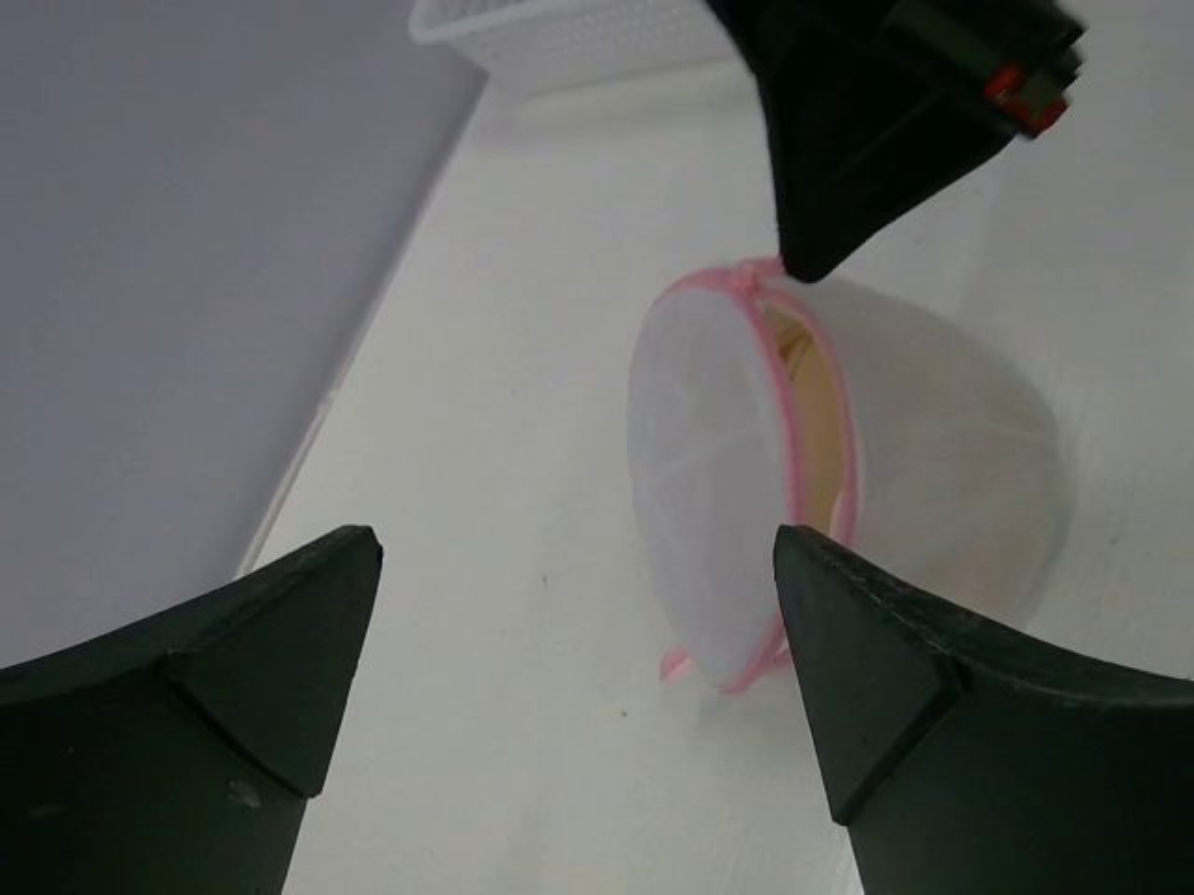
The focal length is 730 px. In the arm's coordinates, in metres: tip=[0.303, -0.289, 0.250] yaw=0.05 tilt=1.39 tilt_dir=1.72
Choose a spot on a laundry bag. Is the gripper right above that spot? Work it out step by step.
Laundry bag: at (926, 420)
Going straight down, the gripper lands at: (771, 651)
Error right in the picture: about 0.057 m
Error up in the picture: about 0.126 m
Picture right, in the arm's axes = (cos(yaw), sin(yaw)) = (cos(0.05), sin(0.05)) = (0.999, 0.050)
Picture up, in the arm's axes = (-sin(yaw), cos(yaw)) = (-0.050, 0.999)
Move = error right * picture right + error up * picture up = 0.057 * (0.999, 0.050) + 0.126 * (-0.050, 0.999) = (0.051, 0.129) m
Target = tip + move = (0.303, -0.289) + (0.051, 0.129) = (0.354, -0.160) m
Distance to move = sqrt(0.051^2 + 0.129^2) = 0.139 m
Lined up (within 0.02 m)? 0.139 >= 0.02, so no
